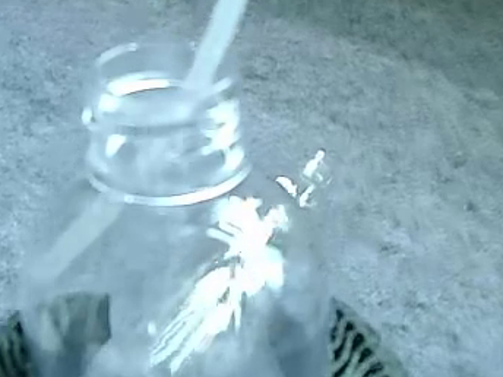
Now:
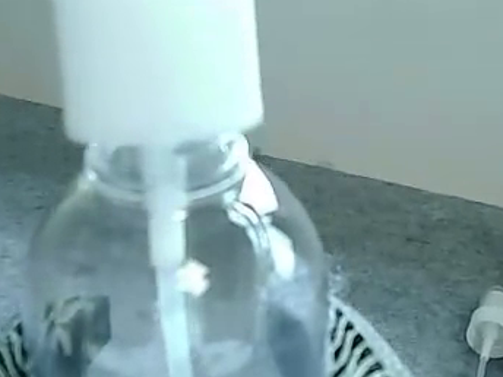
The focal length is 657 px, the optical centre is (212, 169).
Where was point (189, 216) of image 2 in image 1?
moved
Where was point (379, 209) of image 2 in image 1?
out of view
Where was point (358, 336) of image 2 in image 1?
on the gripper
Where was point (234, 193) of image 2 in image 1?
moved
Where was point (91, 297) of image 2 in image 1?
moved
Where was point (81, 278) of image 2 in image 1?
moved
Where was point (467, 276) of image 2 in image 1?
out of view
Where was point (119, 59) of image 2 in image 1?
moved
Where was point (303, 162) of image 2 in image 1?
out of view
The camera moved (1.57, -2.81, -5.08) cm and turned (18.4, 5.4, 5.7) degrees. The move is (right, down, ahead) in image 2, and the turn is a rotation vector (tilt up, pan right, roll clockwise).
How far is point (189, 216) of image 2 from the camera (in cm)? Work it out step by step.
Same point in image 1: it moved, so can't triangulate
Estimated depth ≈ 8.0 cm
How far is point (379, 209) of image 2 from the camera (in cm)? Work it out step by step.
Same point in image 1: out of view, so can't triangulate
Estimated depth ≈ 47.9 cm
